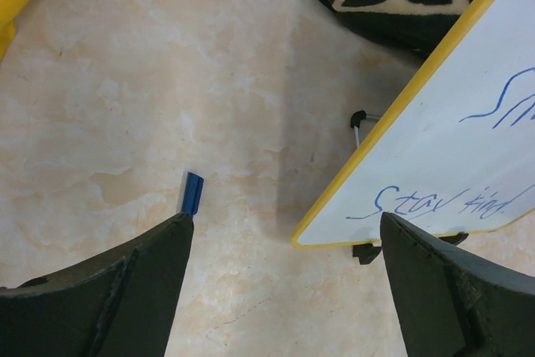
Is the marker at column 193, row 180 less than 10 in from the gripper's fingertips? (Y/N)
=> Y
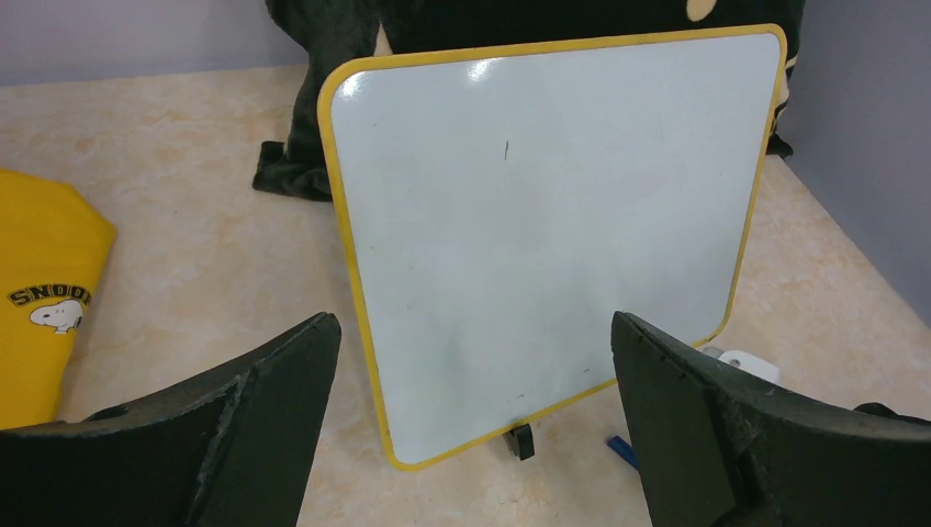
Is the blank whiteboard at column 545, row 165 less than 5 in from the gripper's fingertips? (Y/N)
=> N
